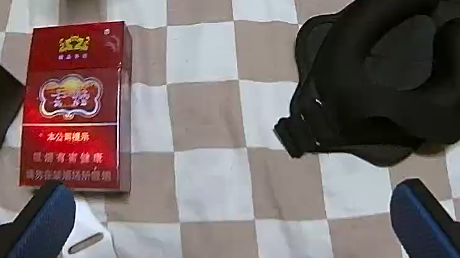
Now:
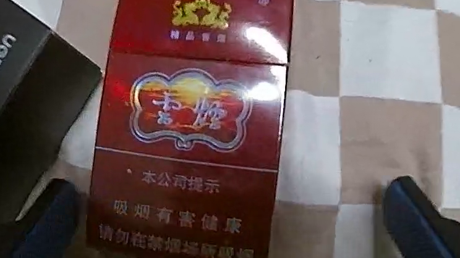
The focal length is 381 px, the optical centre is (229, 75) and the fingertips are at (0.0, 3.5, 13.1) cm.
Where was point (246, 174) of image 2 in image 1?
[102, 127]
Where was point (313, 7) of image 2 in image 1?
[149, 33]
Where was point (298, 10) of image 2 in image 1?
[136, 35]
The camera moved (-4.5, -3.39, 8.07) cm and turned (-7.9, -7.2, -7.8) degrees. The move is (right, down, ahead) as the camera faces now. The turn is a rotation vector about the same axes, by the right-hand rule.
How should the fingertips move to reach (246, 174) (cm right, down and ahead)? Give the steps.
In image 1: (102, 127)
Lens distortion: small
With the camera's turn undone = (102, 127) rotated by (7.9, 7.2, 7.8) degrees = (152, 60)
Disparity in y = 60 - 174 = -114 px
Pixels from centre = 60 - 75 = -15 px
Depth = (focal length * move down - pixels from centre * move ahead) / disparity = (381 * (-3.39) - (-15) * 8.07) / (-114) = (-1291.59 - (-121.05)) / (-114) = -1170.54 / (-114) = 10.3 cm
Right of the camera = (x - centre x) * depth / focal length = (246 - 229) * 10.3 / 381 = 0.5 cm
Down from the camera = (y - centre y) * depth / focal length = (174 - 75) * 10.3 / 381 = 2.7 cm
Offset = (right, down, depth) - fingertips = (0.5, 2.7, 10.3) - (0.0, 3.5, 13.1) = (0.5, -0.8, -2.8) cm
If I closed now, would that point be between the fingertips? maybe
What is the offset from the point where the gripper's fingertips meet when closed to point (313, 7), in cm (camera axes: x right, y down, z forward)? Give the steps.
In image 1: (149, 33)
Lens distortion: small
With the camera's turn undone = (149, 33) rotated by (7.9, 7.2, 7.8) degrees = (206, -27)
Disparity in x = 206 - 313 = -107 px
Pixels from centre = 206 - 229 = -23 px
Depth = (focal length * move right - pixels from centre * move ahead) / disparity = (381 * (-4.5) - (-23) * 8.07) / (-107) = (-1714.5 - (-185.61)) / (-107) = -1528.89 / (-107) = 14.3 cm
Right of the camera = (x - centre x) * depth / focal length = (313 - 229) * 14.3 / 381 = 3.2 cm
Down from the camera = (y - centre y) * depth / focal length = (7 - 75) * 14.3 / 381 = -2.6 cm
Offset = (right, down, depth) - fingertips = (3.2, -2.6, 14.3) - (0.0, 3.5, 13.1) = (3.2, -6.1, 1.2) cm
If I closed now, would that point be between the fingertips? no
